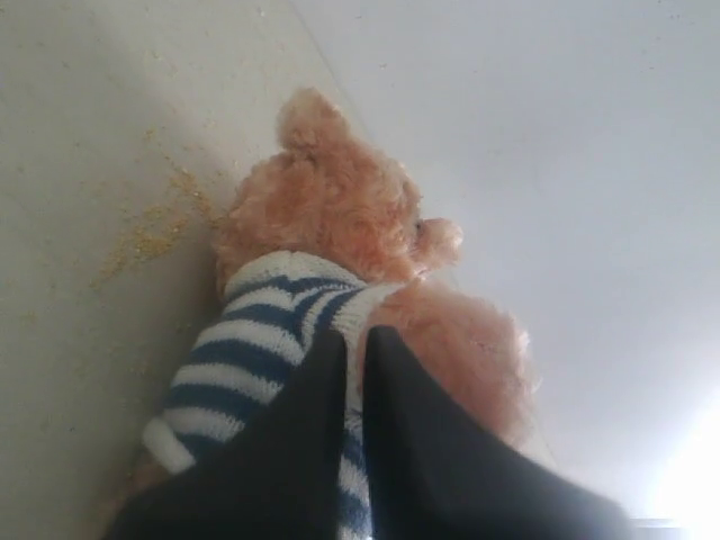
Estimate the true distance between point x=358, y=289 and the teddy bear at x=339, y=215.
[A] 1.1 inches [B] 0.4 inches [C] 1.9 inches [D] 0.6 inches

C

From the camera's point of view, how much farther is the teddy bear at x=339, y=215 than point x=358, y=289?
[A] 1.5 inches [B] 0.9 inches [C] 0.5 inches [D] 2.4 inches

A

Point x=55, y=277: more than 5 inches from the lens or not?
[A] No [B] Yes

B

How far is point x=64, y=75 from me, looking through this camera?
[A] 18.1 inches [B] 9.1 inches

B

